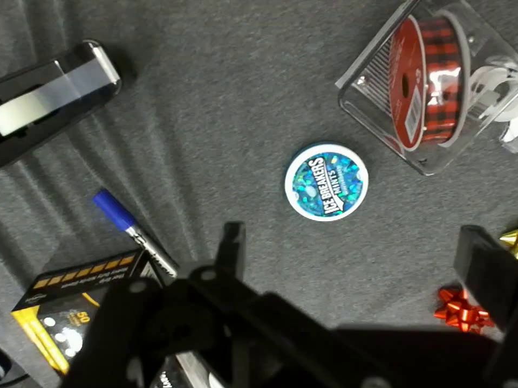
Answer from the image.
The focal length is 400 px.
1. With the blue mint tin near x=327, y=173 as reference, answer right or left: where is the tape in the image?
Left
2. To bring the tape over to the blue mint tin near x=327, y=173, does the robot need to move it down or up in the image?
Down
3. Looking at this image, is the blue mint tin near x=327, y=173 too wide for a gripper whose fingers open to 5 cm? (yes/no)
Yes
